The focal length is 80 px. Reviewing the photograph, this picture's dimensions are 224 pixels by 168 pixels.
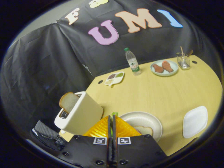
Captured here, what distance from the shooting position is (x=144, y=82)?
0.471 metres

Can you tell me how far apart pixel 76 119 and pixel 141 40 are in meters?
0.864

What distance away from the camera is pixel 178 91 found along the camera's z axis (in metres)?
0.283

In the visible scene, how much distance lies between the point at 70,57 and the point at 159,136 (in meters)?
1.123

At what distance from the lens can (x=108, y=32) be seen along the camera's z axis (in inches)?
25.19

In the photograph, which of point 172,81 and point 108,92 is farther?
point 108,92

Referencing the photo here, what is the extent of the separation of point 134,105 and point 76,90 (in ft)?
2.746

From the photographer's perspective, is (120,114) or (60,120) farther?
(120,114)

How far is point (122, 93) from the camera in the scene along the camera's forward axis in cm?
46.8

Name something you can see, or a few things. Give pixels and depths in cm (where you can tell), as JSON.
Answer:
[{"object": "plate", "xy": [146, 118], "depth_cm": 24.6}, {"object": "water bottle", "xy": [132, 61]}, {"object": "bread slice", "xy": [68, 101], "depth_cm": 27.6}, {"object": "small sectioned dish", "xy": [115, 78], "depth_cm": 64.4}, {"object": "glass", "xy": [183, 61]}, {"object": "pale wooden table", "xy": [160, 93], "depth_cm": 33.7}]

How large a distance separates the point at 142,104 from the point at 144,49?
2.131ft

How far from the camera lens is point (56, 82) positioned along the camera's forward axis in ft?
2.404

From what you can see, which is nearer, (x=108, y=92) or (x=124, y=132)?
(x=124, y=132)

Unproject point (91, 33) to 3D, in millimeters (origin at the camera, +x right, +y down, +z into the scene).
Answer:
(-237, -680, 683)

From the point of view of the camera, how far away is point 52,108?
2.087ft

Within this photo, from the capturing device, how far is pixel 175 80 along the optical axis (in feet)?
1.144

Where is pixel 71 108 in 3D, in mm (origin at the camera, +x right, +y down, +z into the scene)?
(-171, 114, 279)

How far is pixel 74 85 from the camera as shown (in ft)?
3.044
